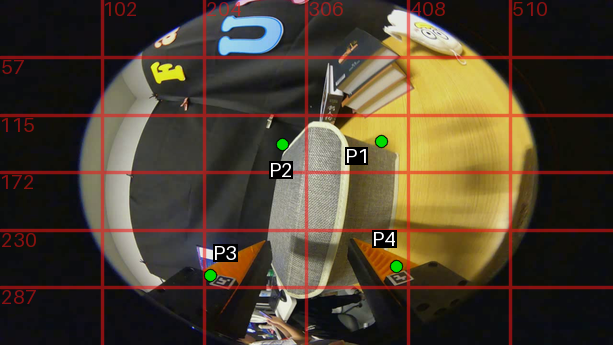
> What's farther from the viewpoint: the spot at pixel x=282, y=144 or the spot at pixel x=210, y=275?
spot at pixel x=282, y=144
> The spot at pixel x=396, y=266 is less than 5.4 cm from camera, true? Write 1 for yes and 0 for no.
0
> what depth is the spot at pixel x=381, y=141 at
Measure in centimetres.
31.4
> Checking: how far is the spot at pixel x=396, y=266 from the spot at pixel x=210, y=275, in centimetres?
12.2
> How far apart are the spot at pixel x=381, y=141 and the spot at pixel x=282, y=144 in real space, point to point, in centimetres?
84.2
